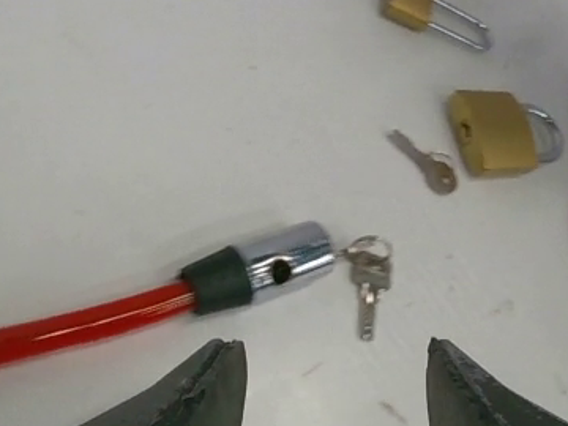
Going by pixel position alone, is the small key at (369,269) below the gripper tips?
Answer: no
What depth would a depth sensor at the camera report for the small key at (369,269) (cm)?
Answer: 27.8 centimeters
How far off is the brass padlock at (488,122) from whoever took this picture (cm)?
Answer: 32.6 centimeters
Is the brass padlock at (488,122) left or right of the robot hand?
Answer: right
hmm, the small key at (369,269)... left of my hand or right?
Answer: right
